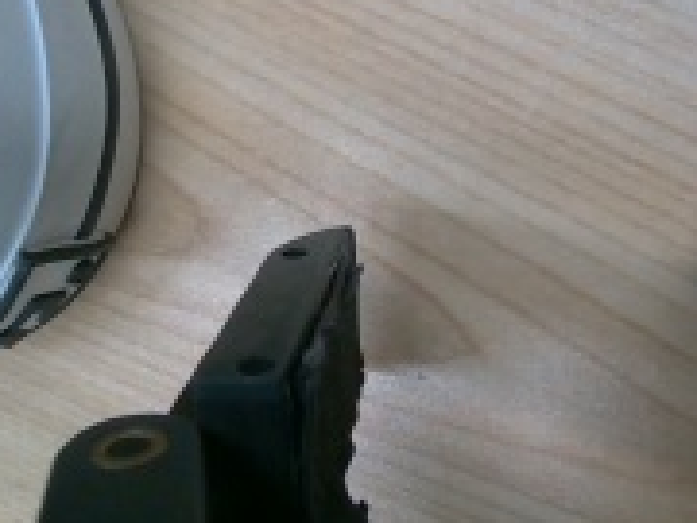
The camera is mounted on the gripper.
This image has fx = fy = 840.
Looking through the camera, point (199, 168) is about 12 centimetres away.
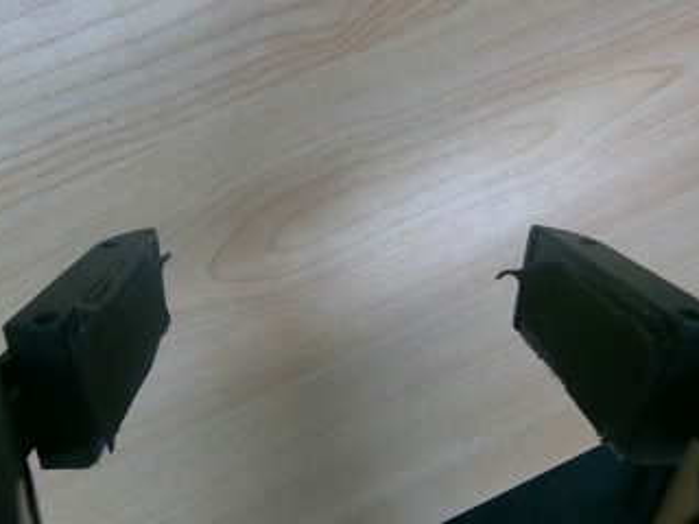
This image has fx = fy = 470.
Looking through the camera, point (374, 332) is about 17 centimetres away.
